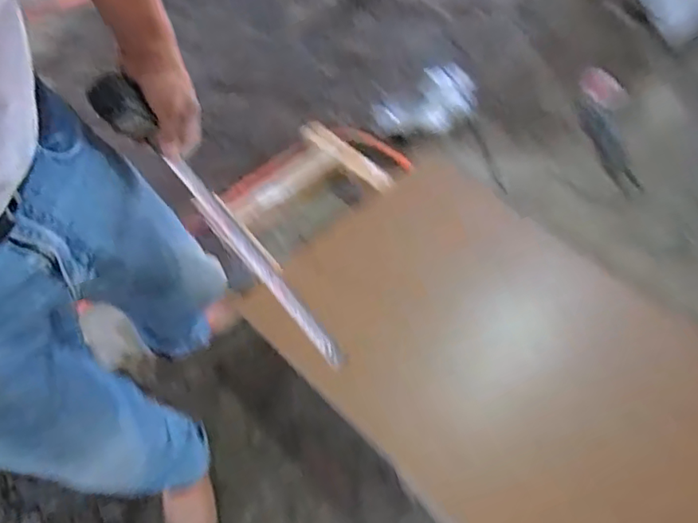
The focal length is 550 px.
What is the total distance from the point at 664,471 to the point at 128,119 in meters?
0.992

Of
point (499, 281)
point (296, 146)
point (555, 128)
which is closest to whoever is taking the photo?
point (499, 281)

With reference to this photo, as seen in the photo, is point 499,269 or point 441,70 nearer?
point 499,269

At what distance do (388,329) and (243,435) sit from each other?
0.378m

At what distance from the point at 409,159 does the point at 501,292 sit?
0.439 meters

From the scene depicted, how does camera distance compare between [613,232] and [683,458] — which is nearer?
[683,458]

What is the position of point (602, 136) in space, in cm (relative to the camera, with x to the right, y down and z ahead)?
(65.8, -32.4, 141.1)

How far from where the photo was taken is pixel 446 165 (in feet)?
4.622

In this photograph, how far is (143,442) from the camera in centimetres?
71.7

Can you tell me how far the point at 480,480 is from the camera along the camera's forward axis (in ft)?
3.401

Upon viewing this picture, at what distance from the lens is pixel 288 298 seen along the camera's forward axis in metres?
0.580

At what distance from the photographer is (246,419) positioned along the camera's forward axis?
1139mm

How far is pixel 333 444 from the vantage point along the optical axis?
1.102 meters

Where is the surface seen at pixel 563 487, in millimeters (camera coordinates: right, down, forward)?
(394, 416, 988)

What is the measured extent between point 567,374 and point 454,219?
0.453m

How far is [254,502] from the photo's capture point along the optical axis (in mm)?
1061

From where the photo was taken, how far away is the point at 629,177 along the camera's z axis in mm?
1358

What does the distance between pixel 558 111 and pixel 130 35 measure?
130.2cm

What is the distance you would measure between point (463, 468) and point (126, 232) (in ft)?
2.550

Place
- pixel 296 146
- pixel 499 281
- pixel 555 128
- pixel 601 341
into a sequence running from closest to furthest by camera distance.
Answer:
pixel 601 341
pixel 499 281
pixel 296 146
pixel 555 128

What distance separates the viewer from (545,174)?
140.1cm

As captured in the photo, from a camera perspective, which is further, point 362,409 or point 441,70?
point 441,70

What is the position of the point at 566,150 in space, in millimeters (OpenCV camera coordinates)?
(606, -310, 1513)
